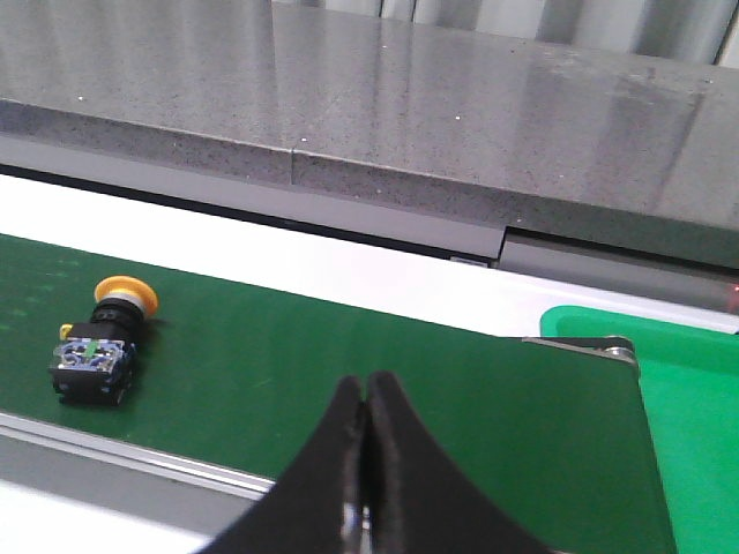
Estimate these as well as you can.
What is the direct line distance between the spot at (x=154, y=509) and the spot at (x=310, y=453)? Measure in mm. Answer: 303 mm
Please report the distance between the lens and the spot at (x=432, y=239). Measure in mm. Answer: 585 mm
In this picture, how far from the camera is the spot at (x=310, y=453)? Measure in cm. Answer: 8.5 cm
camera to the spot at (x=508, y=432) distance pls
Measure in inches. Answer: 13.0 in
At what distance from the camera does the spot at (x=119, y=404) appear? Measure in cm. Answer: 32.2 cm
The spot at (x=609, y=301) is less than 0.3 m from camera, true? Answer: no
